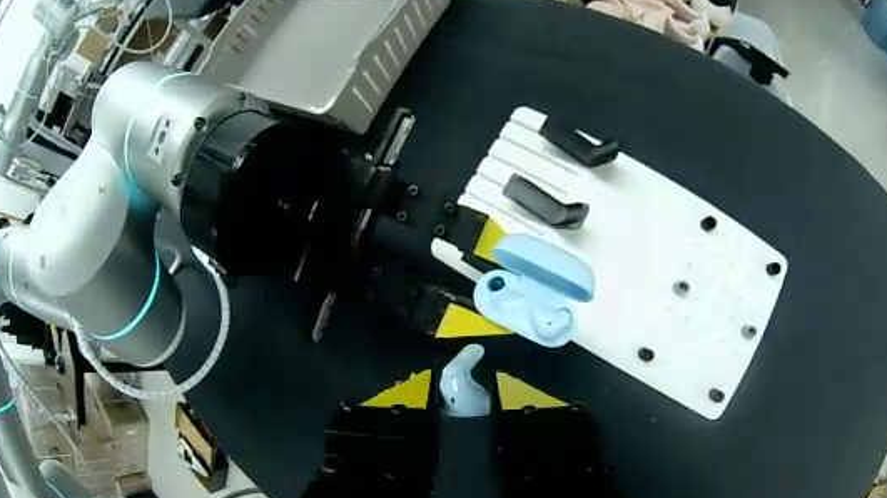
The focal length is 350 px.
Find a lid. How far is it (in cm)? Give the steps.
Pixel: (522, 254)
Endpoints: (498, 242), (594, 286)
Size in pixels = sqrt((594 - 498)^2 + (286 - 242)^2) = 106 px
True size: about 4.5 cm
Depth = focal length * true size / size in pixels = 350 * 4.5 / 106 = 14.9 cm
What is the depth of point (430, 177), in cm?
32.8
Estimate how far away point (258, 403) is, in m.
0.330
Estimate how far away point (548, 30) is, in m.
0.332
